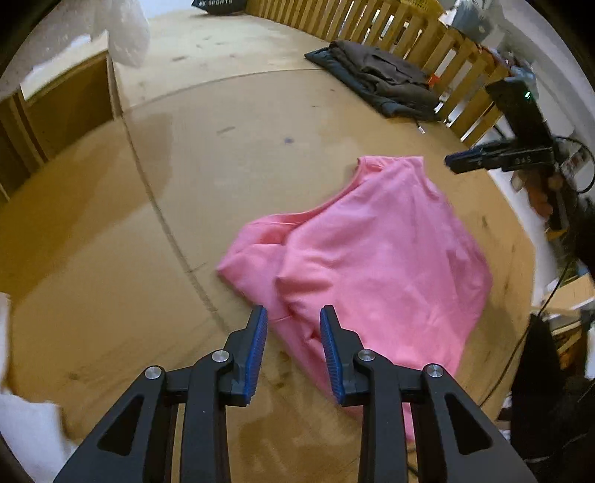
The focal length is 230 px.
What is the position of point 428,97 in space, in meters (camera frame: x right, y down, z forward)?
(0.301, -0.344, 0.356)

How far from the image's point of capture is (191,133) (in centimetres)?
23.1

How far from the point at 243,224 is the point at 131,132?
0.695 ft

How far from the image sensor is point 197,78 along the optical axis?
28.3 centimetres

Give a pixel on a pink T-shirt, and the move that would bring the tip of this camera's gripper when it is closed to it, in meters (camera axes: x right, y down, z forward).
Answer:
[372,260], offset (0.072, -0.027, 0.069)

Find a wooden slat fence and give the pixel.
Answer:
(409, 33)

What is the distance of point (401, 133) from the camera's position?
0.342m

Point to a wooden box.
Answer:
(67, 104)

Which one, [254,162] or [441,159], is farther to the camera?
[441,159]

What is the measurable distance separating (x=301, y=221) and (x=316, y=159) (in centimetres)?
10.2

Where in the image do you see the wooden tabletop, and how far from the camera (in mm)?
(222,167), 222 mm

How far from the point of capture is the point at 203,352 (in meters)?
0.154

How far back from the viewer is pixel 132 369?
131 mm

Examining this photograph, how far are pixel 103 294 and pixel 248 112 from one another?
27.8cm

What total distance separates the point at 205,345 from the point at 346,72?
50.6cm

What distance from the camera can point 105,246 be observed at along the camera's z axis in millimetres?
161

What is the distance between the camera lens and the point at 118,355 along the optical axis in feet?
0.431

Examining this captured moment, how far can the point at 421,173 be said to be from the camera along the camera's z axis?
9.78 inches

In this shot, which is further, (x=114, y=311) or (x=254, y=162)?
(x=254, y=162)

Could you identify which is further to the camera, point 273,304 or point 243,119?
point 243,119

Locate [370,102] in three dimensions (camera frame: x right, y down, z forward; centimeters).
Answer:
(14.4, -27.9, 34.5)
